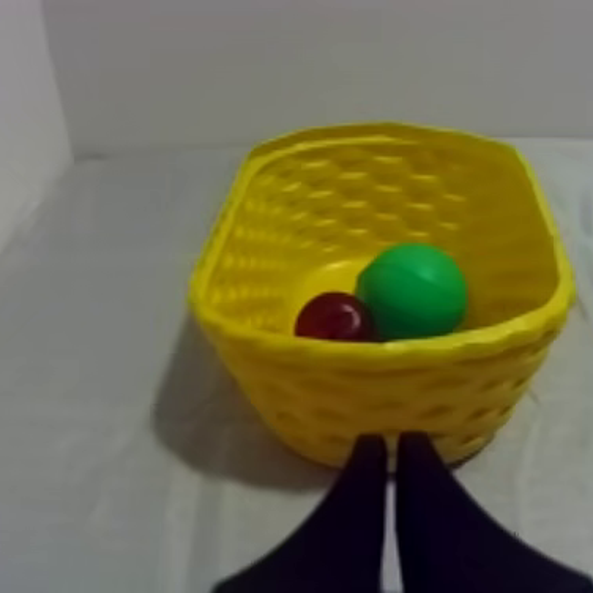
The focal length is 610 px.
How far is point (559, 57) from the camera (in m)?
0.631
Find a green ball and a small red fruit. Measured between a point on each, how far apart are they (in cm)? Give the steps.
Green ball: at (410, 289), depth ≈ 36.8 cm
Small red fruit: at (335, 319), depth ≈ 35.0 cm
Offset in the image plane ≈ 4.8 cm
Depth offset = 36.8 − 35.0 = 1.8 cm
Total distance = √(offset in the image plane² + depth offset²) = √(4.8² + 1.8²) = 5.1 cm
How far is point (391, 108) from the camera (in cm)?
66.7
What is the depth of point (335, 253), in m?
0.469
